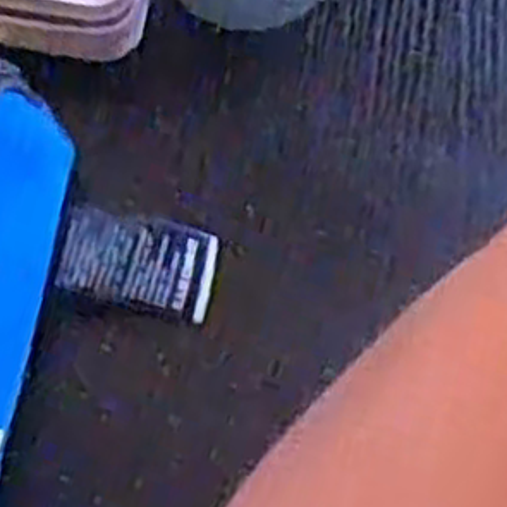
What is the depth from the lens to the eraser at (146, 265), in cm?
55.0
